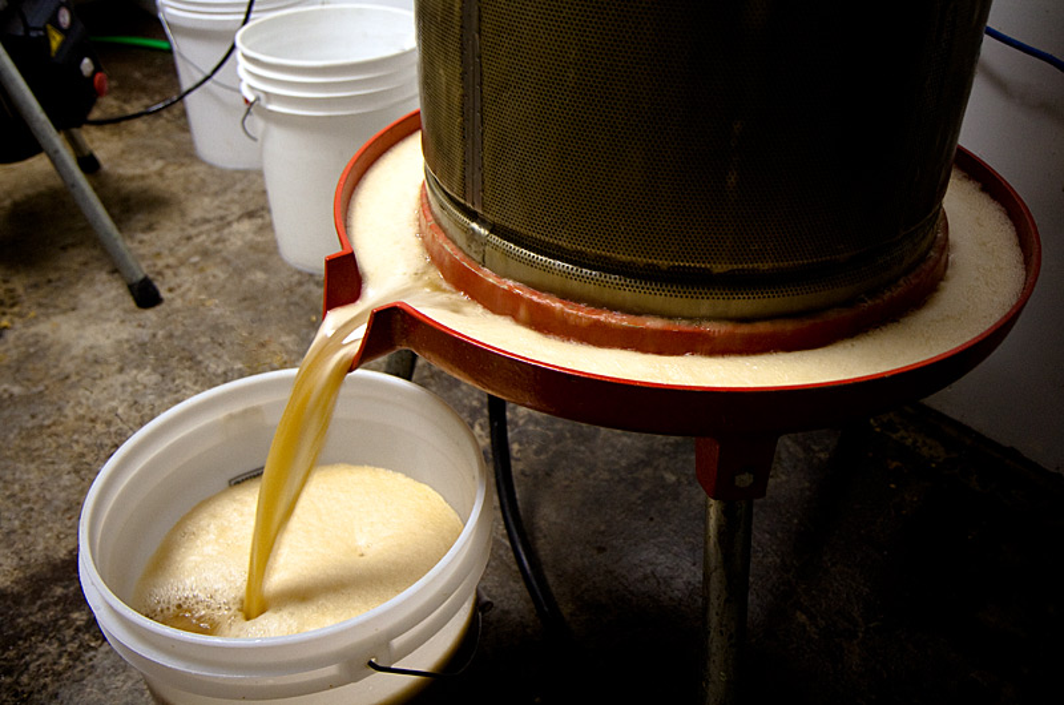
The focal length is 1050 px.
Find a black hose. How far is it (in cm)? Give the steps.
Location: (518, 526)
Opposite edges: (488, 395), (552, 637)
Size in pixels = √((552 - 488)² + (637 - 395)²) = 250 px
Actual size ≈ 21.2 cm
Depth = focal length × actual size / size in pixels = 1050 × 21.2 / 250 = 89.0 cm
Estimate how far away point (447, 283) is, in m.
0.667
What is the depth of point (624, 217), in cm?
57.4
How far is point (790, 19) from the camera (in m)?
0.522
